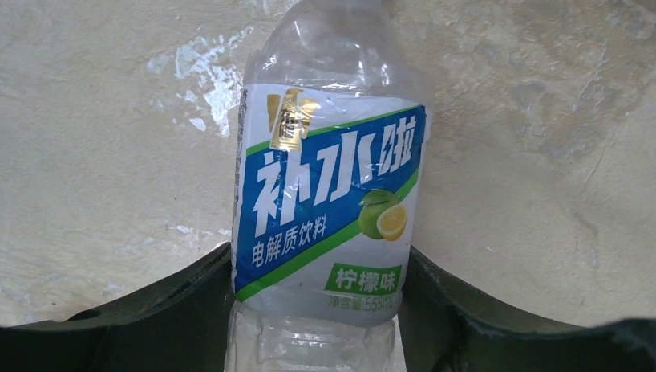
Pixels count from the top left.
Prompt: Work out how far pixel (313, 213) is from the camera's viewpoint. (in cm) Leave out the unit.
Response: 10.2

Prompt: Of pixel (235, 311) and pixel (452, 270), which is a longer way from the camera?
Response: pixel (452, 270)

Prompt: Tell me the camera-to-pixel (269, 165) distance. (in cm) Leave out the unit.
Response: 10.1

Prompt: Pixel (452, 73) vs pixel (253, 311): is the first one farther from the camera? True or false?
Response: True.

